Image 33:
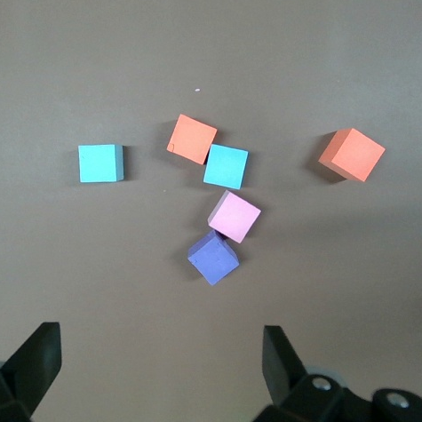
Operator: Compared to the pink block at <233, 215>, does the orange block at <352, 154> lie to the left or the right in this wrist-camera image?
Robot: Right
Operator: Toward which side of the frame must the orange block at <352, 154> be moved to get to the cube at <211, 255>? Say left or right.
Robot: Left
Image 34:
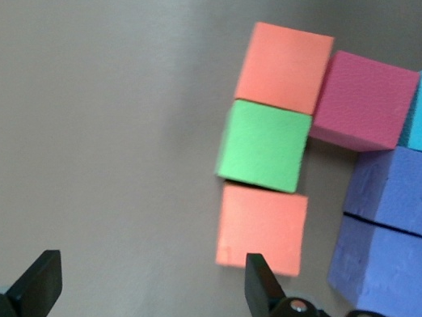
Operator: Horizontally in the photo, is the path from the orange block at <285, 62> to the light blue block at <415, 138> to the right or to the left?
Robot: Right
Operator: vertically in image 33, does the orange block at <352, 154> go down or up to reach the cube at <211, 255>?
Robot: Down
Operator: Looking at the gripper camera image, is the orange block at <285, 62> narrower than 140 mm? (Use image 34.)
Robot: Yes
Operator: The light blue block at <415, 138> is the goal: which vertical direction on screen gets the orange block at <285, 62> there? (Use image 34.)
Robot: Down
